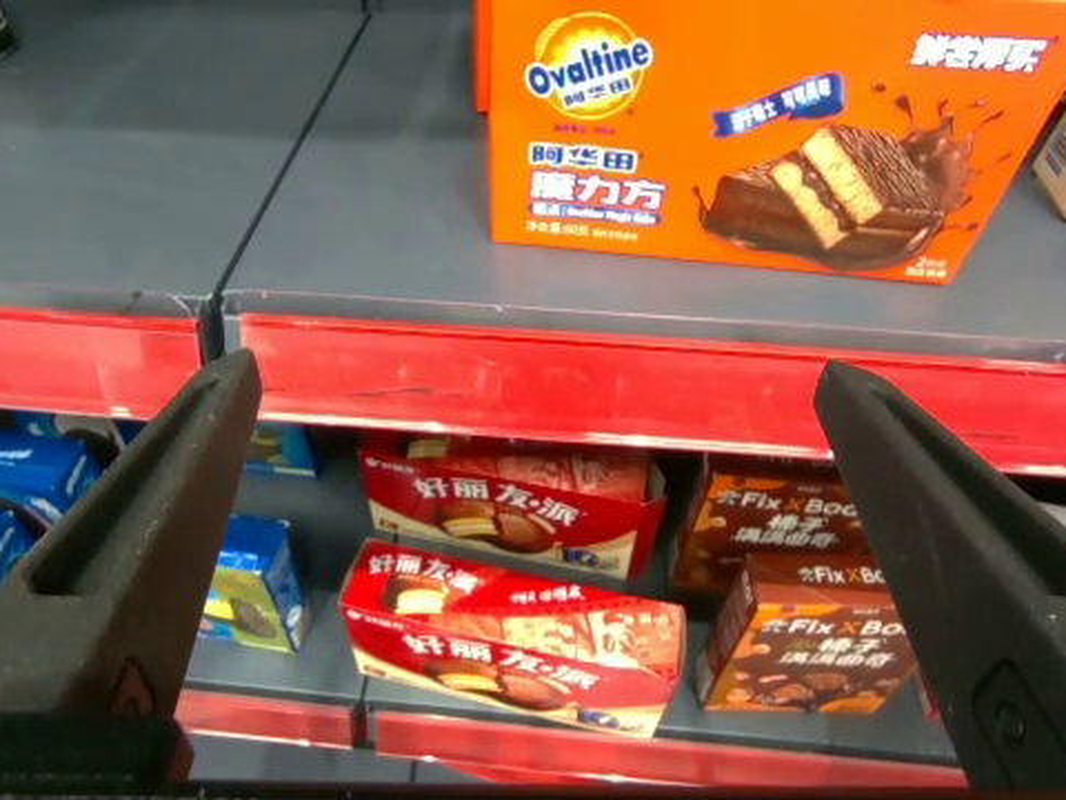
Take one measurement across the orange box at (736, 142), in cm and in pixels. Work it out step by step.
Actual size ≈ 16.9 cm
Edges: (487, 142), (1033, 142)
Apparent size = 1033 − 487 = 546 px
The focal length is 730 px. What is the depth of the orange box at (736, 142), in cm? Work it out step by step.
Distance from the camera = focal length × actual size ÷ apparent size = 730 × 16.9 ÷ 546 = 22.6 cm
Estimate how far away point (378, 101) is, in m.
0.371
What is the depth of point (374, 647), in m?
0.531
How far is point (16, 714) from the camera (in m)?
0.061
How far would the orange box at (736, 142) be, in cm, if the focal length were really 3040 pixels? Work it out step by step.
Distance from the camera = focal length × actual size ÷ apparent size = 3040 × 16.9 ÷ 546 = 94.1 cm
